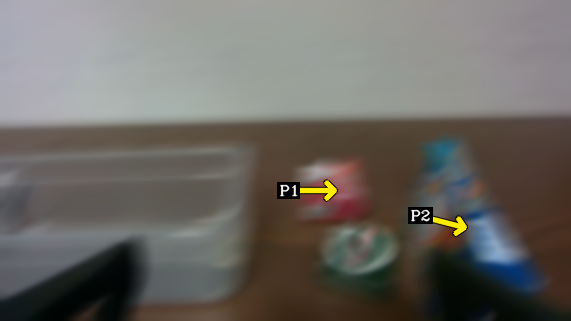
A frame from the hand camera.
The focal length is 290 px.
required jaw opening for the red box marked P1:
67 mm
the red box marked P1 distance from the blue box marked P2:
158 mm
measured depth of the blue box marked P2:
199 mm
